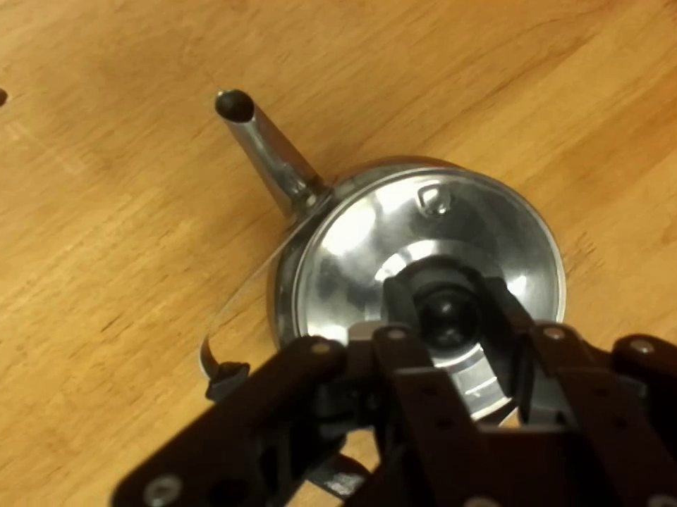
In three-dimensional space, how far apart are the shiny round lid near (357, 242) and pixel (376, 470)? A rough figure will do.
10 centimeters.
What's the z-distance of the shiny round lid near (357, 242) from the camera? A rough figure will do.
18 centimeters.
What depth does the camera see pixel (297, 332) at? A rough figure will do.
18 centimeters.
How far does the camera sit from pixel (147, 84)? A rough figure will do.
24 centimeters.
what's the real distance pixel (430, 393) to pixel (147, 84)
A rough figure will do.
21 centimeters.
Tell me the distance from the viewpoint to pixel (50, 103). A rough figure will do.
24 centimeters.
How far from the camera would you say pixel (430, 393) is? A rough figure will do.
10 centimeters.
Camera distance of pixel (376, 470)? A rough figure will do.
9 centimeters.
